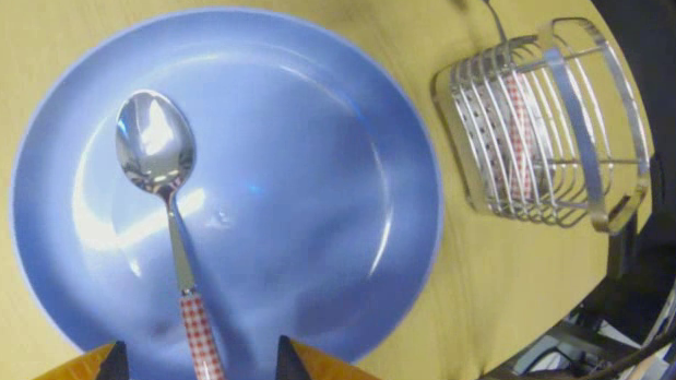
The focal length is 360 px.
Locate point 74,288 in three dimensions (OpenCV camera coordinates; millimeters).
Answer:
(-119, 54, 128)

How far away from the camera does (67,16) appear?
13.5 cm

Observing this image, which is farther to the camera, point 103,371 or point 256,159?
point 256,159

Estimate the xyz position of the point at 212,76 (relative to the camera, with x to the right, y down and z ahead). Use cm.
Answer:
(-5.5, -6.2, 15.4)

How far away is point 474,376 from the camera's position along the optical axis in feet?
0.71

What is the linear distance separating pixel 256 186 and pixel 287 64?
0.07 metres

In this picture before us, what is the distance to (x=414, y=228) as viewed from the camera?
0.568 feet

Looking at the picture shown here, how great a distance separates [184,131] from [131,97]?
0.03 meters

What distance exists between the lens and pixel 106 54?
0.12m

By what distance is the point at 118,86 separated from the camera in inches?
5.34

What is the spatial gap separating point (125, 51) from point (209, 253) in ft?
0.38

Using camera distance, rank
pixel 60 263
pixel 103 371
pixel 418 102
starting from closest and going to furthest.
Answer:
pixel 103 371, pixel 60 263, pixel 418 102

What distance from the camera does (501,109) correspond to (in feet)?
0.53

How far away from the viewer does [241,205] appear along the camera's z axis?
0.530ft

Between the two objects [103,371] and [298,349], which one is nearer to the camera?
[103,371]

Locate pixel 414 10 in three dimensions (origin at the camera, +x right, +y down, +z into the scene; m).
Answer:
(0.062, -0.132, 0.207)

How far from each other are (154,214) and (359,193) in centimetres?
10.0

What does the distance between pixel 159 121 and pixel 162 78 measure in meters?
0.03

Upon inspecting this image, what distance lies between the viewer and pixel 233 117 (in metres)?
0.16

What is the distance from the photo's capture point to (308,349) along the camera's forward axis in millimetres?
131

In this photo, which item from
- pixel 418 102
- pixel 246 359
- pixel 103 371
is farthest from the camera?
pixel 418 102

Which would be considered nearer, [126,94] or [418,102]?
[126,94]

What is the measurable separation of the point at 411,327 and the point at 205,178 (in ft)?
0.50
